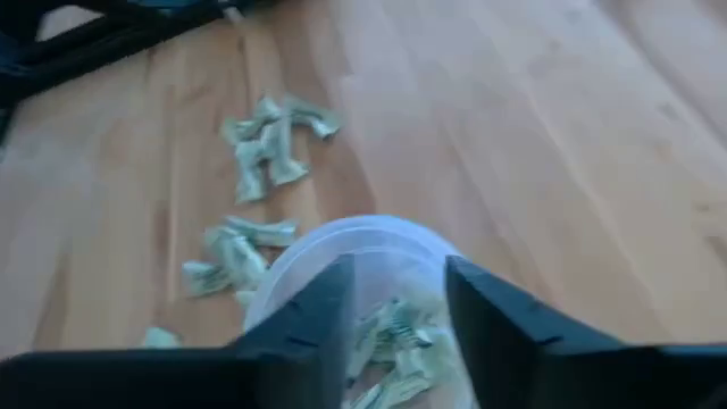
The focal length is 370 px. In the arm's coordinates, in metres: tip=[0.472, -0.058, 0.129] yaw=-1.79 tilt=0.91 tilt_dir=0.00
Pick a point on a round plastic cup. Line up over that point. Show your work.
Round plastic cup: at (390, 260)
Where the gripper would land: (444, 341)
Offset right in the picture ≈ -0.018 m
Offset up in the picture ≈ 0.031 m
Picture right, in the arm's axes = (cos(yaw), sin(yaw)) = (cos(-1.79), sin(-1.79)) = (-0.217, -0.976)
Picture up, in the arm's axes = (-sin(yaw), cos(yaw)) = (0.976, -0.217)
Move = offset right × picture right + offset up × picture up = -0.018 × (-0.217, -0.976) + 0.031 × (0.976, -0.217) = (0.034, 0.011) m
Goal = tip + move = (0.472, -0.058) + (0.034, 0.011) = (0.506, -0.047) m
Length of the move = √(0.034² + 0.011²) = 0.036 m
Lined up before moving (within 0.02 m)? 0.036 ≥ 0.02, so no
